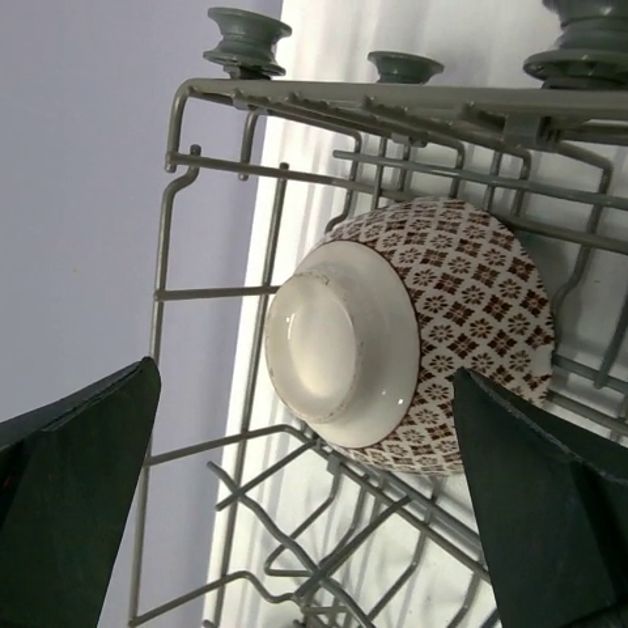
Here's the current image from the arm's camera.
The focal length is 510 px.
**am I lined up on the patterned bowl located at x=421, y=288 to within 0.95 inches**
No

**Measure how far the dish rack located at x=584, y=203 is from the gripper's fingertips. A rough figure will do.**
5 inches

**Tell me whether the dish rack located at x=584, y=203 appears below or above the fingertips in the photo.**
Above

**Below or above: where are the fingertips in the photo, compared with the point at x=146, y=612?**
Above

